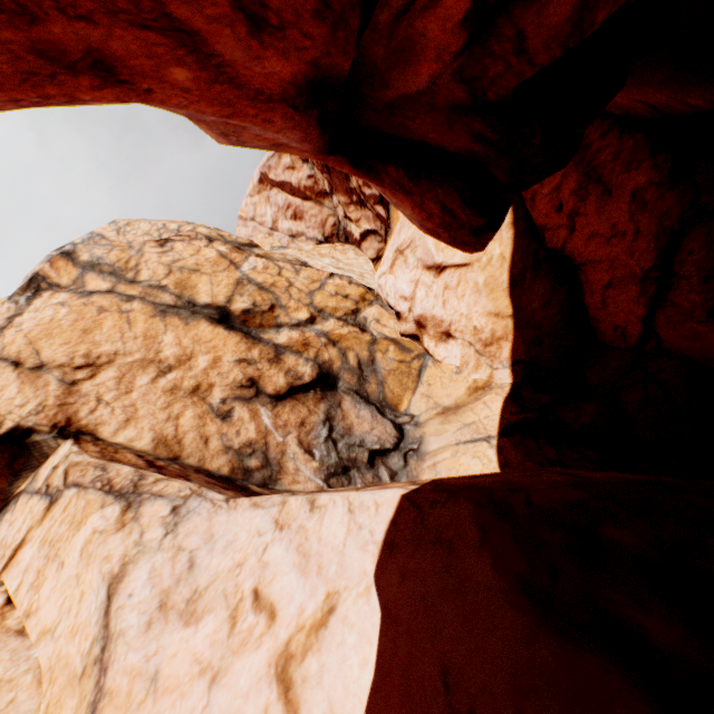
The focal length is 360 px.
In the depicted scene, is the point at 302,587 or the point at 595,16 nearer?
the point at 595,16

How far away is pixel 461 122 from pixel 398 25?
172 centimetres

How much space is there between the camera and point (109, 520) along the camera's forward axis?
8.02 m

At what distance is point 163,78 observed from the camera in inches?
80.0

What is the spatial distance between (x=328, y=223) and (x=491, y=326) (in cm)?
2172

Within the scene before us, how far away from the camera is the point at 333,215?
99.7 feet

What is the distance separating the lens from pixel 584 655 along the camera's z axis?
115 inches

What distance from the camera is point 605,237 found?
427 inches

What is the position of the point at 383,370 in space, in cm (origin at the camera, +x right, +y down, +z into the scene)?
(118, 63, 1612)

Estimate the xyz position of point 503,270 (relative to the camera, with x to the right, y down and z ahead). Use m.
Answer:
(5.61, -3.31, 13.65)

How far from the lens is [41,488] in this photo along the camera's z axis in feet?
32.7

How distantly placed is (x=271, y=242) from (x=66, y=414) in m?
27.8

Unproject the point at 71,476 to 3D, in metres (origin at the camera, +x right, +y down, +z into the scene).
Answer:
(-7.54, 3.17, 9.45)

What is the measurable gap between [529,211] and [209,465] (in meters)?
14.5

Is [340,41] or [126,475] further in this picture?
[126,475]

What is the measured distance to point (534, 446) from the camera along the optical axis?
1087cm

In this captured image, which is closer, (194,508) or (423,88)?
(423,88)

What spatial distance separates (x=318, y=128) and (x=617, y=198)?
1068 centimetres

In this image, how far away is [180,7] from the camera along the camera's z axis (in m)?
1.67

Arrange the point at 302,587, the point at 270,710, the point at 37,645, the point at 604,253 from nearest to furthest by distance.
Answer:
the point at 270,710 < the point at 302,587 < the point at 37,645 < the point at 604,253

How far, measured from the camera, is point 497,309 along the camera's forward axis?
13.6m

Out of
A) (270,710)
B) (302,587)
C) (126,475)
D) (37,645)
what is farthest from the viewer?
(126,475)

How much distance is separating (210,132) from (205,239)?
1710cm
